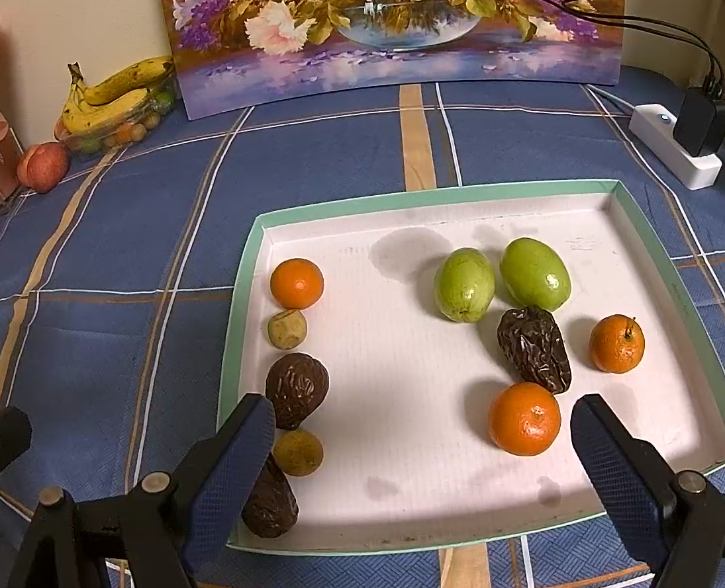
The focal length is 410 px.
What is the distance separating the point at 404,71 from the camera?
16.83 inches

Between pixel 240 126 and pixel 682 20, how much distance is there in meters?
0.650

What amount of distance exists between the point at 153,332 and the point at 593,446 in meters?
0.293

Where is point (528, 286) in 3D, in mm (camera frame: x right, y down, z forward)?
(96, -4, 221)

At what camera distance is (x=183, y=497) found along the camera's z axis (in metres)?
0.068

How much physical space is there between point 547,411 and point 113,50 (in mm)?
698

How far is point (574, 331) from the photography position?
0.744ft

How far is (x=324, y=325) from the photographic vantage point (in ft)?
0.851

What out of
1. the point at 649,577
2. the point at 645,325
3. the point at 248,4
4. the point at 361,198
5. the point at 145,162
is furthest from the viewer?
the point at 145,162

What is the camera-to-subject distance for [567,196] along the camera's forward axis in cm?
27.5

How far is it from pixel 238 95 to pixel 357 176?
246mm

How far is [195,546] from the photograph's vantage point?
6.3 centimetres

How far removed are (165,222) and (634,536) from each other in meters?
0.401

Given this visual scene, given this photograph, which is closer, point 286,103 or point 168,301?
point 168,301

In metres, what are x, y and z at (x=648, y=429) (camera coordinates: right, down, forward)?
(0.161, 0.080, 0.181)

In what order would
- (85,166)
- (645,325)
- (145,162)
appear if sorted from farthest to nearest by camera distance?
(85,166) → (145,162) → (645,325)

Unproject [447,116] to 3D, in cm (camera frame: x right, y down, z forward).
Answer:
(8.2, -18.2, 37.8)

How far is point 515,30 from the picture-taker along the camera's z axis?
14.81 inches

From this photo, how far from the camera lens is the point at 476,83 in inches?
16.80

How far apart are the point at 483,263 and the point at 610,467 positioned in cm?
16.6

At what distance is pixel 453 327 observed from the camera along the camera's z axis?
244mm

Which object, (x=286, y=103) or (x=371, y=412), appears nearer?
(x=371, y=412)

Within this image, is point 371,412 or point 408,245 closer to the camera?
point 371,412
